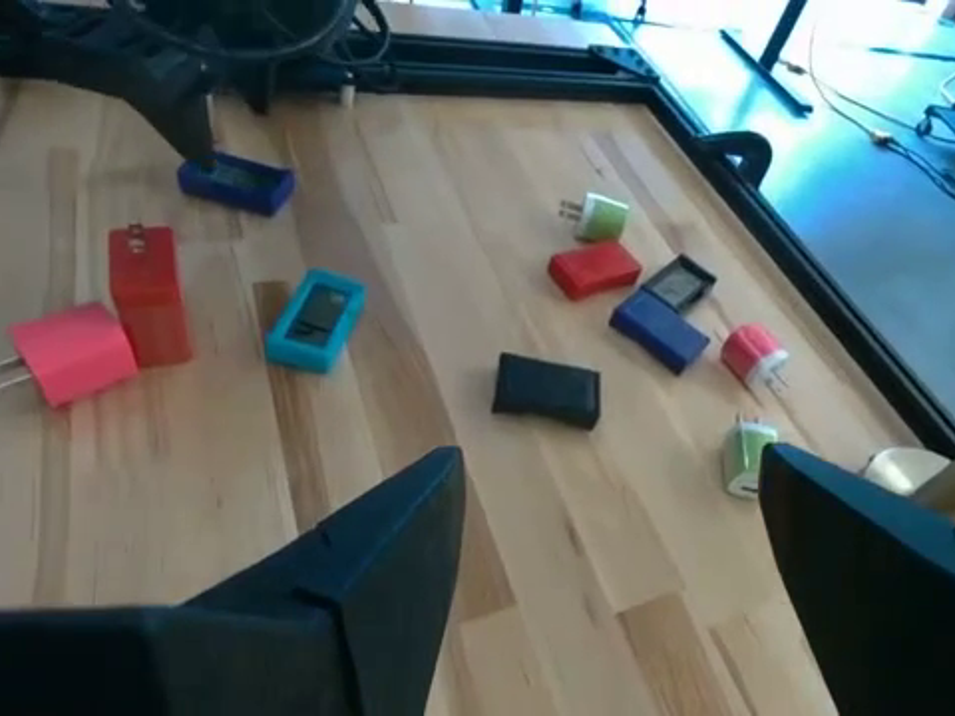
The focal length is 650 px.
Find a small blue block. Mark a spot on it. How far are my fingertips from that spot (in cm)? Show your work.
Where the fingertips would meet: pixel (627, 466), depth: about 10.9 cm
Small blue block: pixel (645, 319), depth: about 43.7 cm
Ahead = object depth - fingertip depth = 43.7 - 10.9 = 32.8 cm
Right of the fingertips: about 4.4 cm
Down from the fingertips: about -4.4 cm
Straight-line distance = sqrt(ahead^2 + right^2 + down^2) = sqrt(32.8^2 + 4.4^2 + (-4.4)^2) = 33.4 cm
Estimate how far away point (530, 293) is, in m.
0.447
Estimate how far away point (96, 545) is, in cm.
27.1
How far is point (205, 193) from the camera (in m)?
0.418
